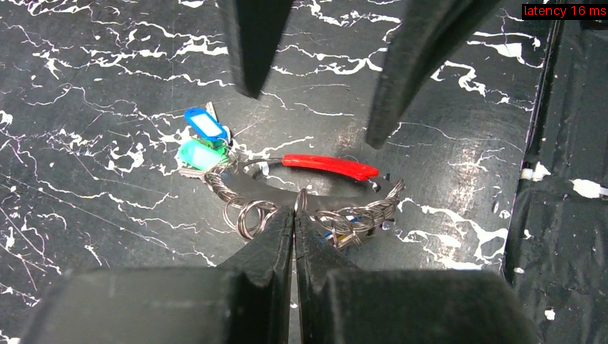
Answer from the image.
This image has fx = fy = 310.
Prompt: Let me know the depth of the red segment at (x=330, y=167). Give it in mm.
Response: 231

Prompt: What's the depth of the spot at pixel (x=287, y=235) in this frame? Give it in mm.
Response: 104

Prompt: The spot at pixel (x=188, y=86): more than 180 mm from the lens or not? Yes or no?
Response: yes

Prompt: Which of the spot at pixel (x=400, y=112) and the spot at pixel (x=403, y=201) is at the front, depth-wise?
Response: spot at pixel (x=400, y=112)

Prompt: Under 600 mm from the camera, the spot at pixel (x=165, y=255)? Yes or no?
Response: yes

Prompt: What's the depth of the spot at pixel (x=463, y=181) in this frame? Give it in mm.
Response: 229

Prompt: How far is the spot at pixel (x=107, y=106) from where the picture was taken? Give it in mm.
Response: 322

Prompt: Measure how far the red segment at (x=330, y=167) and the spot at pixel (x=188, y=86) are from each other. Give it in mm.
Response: 173

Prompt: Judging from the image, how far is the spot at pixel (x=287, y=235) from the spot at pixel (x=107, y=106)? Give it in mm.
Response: 308

